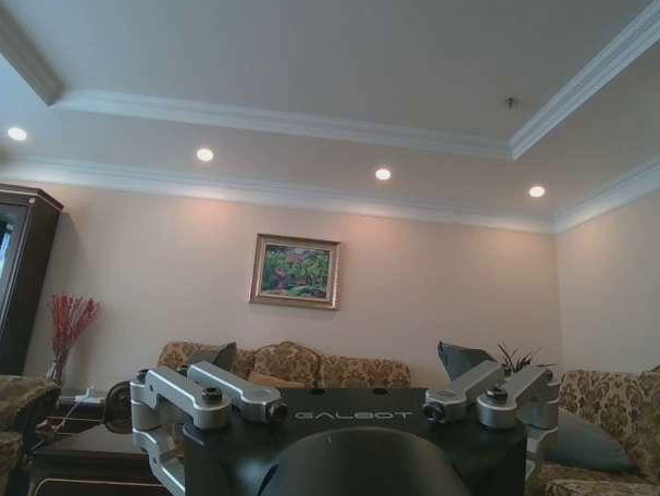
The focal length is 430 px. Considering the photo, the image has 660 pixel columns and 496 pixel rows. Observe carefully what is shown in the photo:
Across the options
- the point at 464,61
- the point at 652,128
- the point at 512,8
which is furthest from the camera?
the point at 652,128

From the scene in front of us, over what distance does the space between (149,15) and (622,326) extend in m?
3.98

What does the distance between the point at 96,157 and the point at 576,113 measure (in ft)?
12.61

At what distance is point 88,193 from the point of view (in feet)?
12.74

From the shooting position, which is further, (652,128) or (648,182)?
(648,182)

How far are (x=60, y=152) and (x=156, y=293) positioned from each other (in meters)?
1.55

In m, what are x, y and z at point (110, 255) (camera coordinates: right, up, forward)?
(-1.980, -0.064, 3.760)

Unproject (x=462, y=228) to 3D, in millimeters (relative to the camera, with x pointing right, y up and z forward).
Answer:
(1320, 188, 4280)

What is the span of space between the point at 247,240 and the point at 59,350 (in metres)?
1.79

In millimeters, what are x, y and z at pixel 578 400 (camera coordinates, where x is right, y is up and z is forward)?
(1516, -933, 2599)

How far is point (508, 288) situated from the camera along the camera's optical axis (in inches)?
164.02

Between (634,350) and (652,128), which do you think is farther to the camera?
(634,350)

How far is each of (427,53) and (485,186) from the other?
1748 mm

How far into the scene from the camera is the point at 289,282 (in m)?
3.91

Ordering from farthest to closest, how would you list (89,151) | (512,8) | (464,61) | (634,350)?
(89,151), (634,350), (464,61), (512,8)

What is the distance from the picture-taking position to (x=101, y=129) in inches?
130.65

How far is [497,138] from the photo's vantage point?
10.942 feet

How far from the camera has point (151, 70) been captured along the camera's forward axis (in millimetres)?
2749

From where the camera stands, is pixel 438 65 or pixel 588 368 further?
pixel 588 368

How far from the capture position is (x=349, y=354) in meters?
3.80

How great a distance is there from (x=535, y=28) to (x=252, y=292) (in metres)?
2.84

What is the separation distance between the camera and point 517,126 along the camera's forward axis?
10.332 feet

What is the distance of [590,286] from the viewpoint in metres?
3.81
